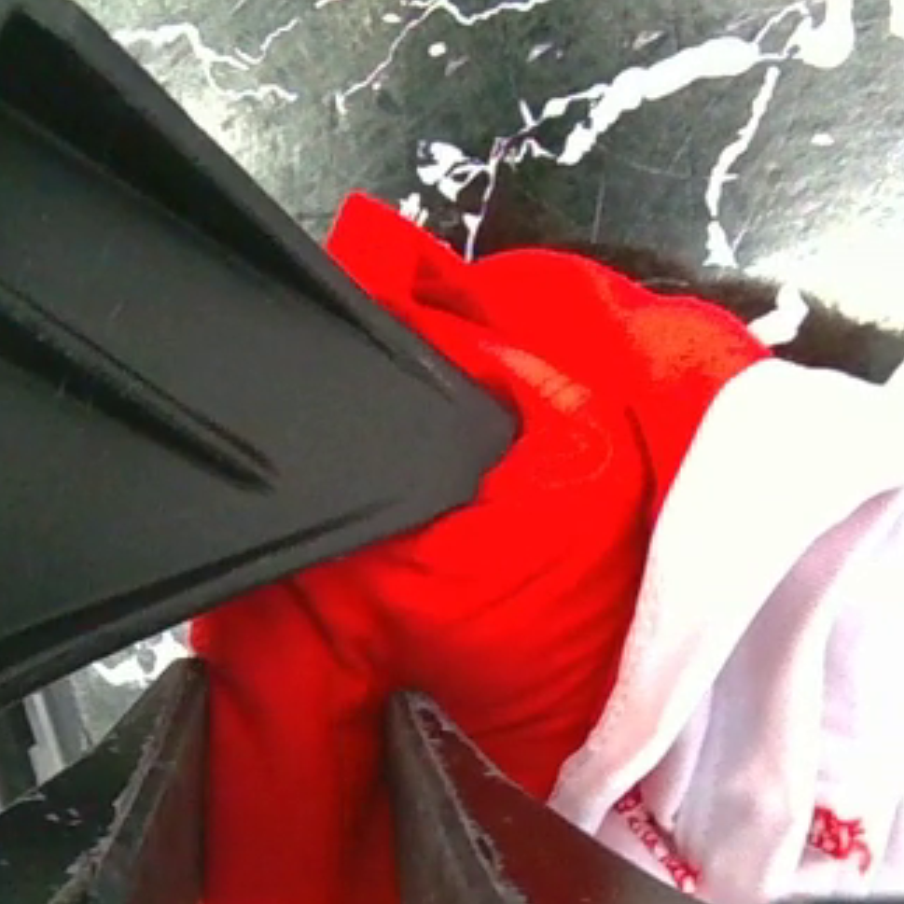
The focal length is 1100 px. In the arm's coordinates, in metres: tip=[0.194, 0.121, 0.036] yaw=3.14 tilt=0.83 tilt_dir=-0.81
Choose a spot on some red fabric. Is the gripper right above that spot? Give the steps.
Red fabric: pixel (496, 611)
Spot straight below the gripper: (297, 711)
Gap right in the image ≈ 0.029 m
Gap up in the image ≈ 0.021 m
Image right, in the arm's axes = (cos(yaw), sin(yaw)) = (cos(3.14), sin(3.14)) = (-1.000, 0.002)
Image up, in the arm's axes = (-sin(yaw), cos(yaw)) = (-0.002, -1.000)
Move = gap right * image right + gap up * image up = 0.029 * (-1.000, 0.002) + 0.021 * (-0.002, -1.000) = (-0.029, -0.021) m
New position = tip + move = (0.194, 0.121) + (-0.029, -0.021) = (0.165, 0.100) m
Distance to move = sqrt((-0.029)^2 + (-0.021)^2) = 0.036 m
Lined up (within 0.02 m)? 0.036 >= 0.02, so no
